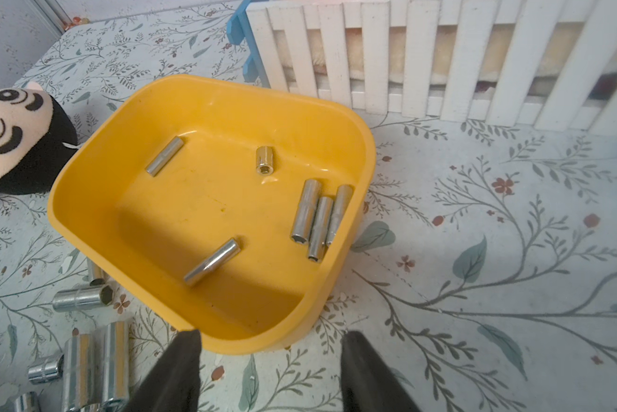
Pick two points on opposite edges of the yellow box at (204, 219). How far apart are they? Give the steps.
True size: about 16.7 cm
Endpoints: (149, 306), (287, 93)
Size in the image = sqrt((287 - 149)^2 + (306 - 93)^2) = 254 px
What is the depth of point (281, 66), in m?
0.297
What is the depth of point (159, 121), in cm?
33.3
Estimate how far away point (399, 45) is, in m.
0.237
